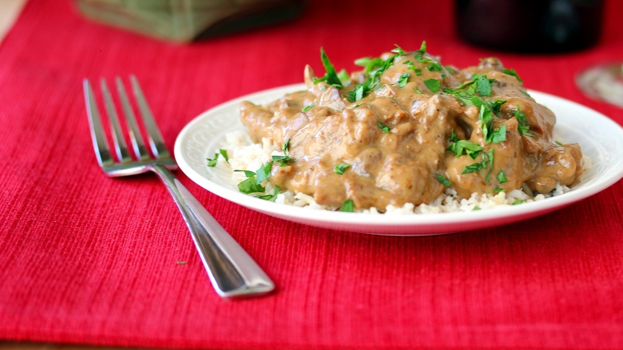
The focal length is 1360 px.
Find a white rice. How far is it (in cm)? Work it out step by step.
Location: (300, 200)
Opposite edges: (218, 162), (568, 190)
Span in the image = sqrt((568 - 218)^2 + (190 - 162)^2) = 351 px
True span ≈ 12.0 cm
Distance = focal length * true span / span in the image = 1360 * 12.0 / 351 = 46.5 cm
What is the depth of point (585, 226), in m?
0.489
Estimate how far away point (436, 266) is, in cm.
45.9
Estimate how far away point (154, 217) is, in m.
0.503
